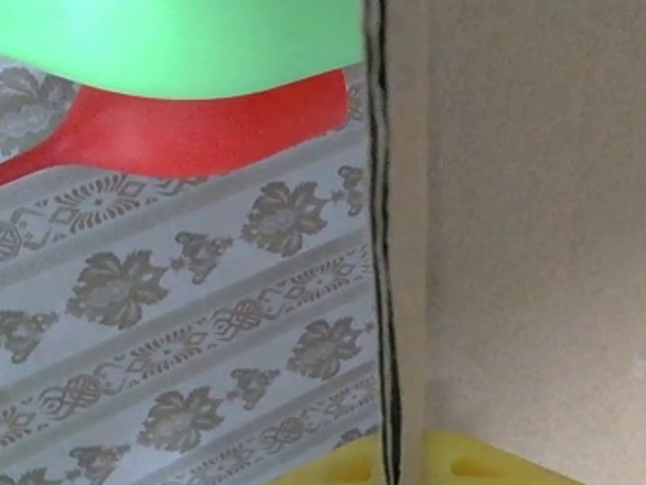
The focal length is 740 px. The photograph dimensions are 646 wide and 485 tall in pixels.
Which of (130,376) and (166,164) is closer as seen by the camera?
(166,164)

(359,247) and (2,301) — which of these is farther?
(359,247)

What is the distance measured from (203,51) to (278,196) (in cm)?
38.7

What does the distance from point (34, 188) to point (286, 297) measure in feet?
0.708

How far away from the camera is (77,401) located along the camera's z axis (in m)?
0.586

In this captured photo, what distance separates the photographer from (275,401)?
0.668 metres

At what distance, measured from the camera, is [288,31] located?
0.189 m

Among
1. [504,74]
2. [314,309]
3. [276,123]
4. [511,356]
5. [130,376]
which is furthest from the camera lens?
[314,309]

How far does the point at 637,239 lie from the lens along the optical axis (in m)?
0.119

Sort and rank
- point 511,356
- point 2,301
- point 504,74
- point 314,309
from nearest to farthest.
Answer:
1. point 504,74
2. point 511,356
3. point 2,301
4. point 314,309

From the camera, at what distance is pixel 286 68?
202 millimetres

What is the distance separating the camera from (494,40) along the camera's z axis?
0.092 metres

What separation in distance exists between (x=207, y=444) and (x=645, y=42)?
0.608 m

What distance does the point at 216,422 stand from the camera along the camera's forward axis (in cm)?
65.0

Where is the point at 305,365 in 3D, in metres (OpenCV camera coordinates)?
(-0.014, 0.108, 0.662)

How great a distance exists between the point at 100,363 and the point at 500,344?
50.9 centimetres

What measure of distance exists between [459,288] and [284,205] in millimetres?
479

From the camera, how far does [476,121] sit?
9.5 cm

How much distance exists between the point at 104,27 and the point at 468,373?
124mm

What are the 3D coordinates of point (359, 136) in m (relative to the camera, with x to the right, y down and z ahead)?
(0.030, -0.084, 0.578)

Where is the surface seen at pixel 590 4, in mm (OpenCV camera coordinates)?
(37, -33, 96)

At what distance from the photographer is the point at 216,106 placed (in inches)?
11.47

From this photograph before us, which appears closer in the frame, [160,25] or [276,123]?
[160,25]
